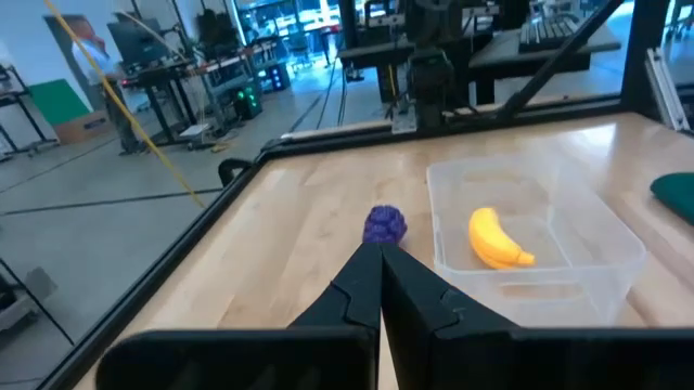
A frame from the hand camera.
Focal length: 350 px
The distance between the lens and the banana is 326 mm.
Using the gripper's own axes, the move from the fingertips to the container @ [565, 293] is 178 mm right, 126 mm down and 162 mm forward.
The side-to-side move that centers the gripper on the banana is 129 mm right.
